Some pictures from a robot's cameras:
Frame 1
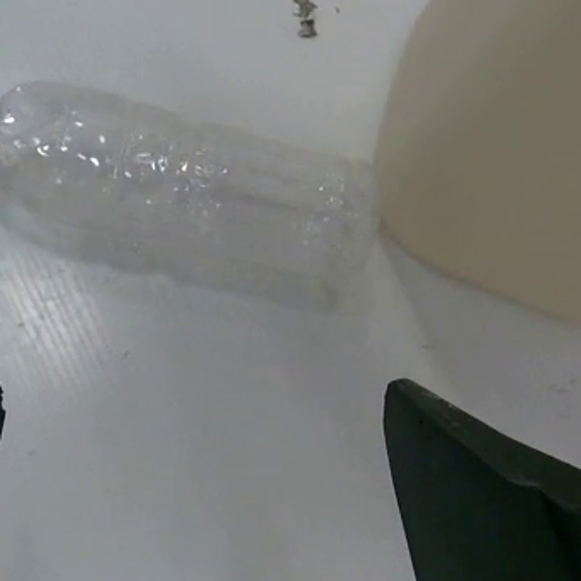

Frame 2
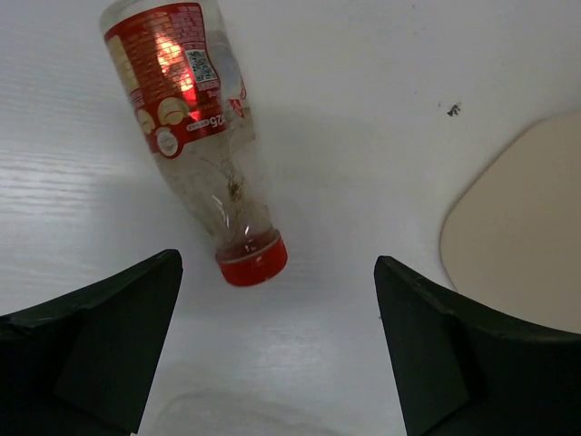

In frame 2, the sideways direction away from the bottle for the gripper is right.
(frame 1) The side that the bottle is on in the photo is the left.
